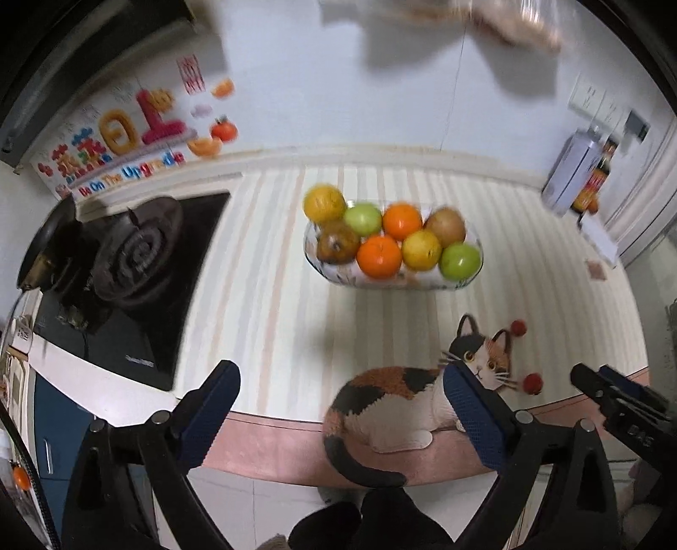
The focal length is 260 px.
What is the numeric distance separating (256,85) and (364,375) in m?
0.508

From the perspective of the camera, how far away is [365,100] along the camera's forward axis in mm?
376

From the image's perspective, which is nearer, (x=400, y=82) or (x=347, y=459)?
(x=347, y=459)

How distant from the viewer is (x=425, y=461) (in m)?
0.261

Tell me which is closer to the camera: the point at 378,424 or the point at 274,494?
the point at 378,424

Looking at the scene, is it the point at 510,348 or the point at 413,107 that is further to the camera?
the point at 413,107

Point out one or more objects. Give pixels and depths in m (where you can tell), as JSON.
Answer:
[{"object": "sauce bottle", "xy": [597, 182]}, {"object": "oval patterned bowl", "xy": [468, 282], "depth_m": 0.344}, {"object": "spray can", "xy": [569, 174]}, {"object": "pan", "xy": [42, 250]}, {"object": "gas stove", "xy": [136, 258], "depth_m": 0.400}]

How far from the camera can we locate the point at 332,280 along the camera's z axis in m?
0.355

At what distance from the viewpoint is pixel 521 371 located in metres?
0.303

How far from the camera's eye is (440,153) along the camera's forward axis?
1.520 ft

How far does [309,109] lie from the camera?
0.396 m

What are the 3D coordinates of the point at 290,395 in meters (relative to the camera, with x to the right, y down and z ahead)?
(-0.065, 0.139, 0.309)

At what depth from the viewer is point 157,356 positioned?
329 mm

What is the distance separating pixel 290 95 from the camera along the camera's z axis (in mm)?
368

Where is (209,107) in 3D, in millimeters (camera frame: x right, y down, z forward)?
(-256, -352, 368)

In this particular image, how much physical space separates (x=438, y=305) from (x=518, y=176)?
0.417 meters

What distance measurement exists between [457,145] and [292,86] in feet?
1.139

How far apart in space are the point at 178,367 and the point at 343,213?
34.3cm
